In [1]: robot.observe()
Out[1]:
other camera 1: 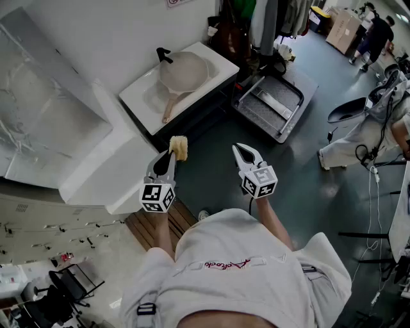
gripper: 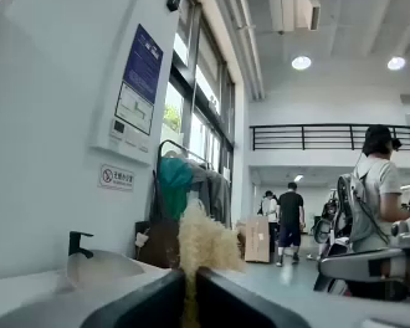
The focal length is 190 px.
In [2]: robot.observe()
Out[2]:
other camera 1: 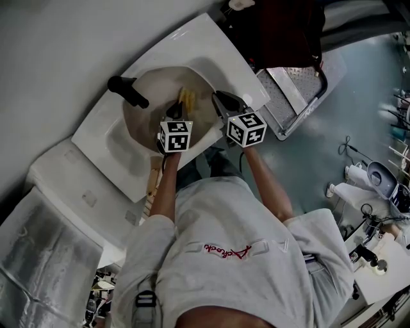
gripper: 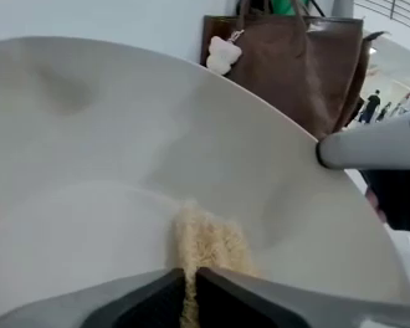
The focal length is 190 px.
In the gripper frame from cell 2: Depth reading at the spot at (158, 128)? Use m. 0.14 m
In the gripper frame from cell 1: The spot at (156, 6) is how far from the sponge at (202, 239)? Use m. 1.69 m
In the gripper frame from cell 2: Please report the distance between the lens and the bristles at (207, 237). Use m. 0.12 m
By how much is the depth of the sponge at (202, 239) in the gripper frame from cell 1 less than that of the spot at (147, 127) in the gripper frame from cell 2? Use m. 0.02 m
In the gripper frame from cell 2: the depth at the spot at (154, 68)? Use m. 0.13 m
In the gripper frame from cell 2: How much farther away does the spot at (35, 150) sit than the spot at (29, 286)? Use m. 0.03 m
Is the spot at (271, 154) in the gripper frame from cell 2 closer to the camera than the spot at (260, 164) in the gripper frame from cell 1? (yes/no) Yes
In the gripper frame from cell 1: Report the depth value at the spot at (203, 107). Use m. 2.84 m
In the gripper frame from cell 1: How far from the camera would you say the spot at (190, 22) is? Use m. 2.77 m
